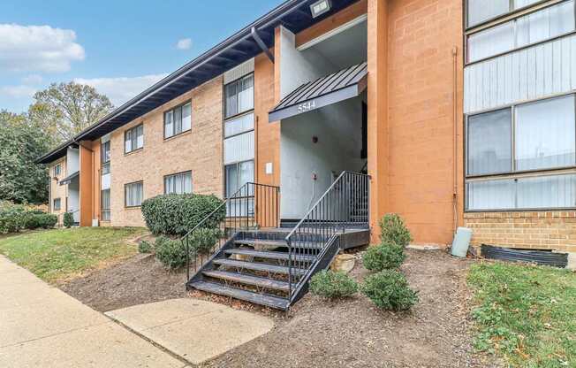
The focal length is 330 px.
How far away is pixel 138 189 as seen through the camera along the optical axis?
16.5 metres

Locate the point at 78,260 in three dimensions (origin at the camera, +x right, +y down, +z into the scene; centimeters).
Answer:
(-600, 219, 954)

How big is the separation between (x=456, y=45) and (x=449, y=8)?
2.62 feet

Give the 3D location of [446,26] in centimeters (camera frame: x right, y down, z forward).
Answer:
(317, -313, 666)

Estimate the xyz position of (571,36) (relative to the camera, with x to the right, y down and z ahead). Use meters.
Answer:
(4.56, -2.37, 5.37)

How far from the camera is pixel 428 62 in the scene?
22.6 feet

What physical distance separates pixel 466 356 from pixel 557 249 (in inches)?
134

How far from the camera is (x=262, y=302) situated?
4992 millimetres

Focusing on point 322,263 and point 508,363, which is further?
point 322,263

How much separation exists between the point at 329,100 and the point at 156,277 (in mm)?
5363

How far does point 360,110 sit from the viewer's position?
11812 mm

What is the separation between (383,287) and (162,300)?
4029mm

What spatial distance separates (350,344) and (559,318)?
2.20 metres

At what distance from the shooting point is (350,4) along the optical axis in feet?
26.6

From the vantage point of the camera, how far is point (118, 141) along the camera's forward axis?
717 inches

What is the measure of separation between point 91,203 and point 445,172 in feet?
70.1

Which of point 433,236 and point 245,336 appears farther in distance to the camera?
point 433,236

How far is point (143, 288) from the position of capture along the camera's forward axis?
6715 millimetres

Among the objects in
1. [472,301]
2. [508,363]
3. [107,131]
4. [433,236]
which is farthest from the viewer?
[107,131]

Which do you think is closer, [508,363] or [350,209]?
[508,363]

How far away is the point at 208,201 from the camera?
10195mm

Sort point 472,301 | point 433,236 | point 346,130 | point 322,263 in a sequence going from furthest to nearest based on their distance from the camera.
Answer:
point 346,130 > point 433,236 > point 322,263 > point 472,301

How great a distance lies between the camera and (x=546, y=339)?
3.22 meters
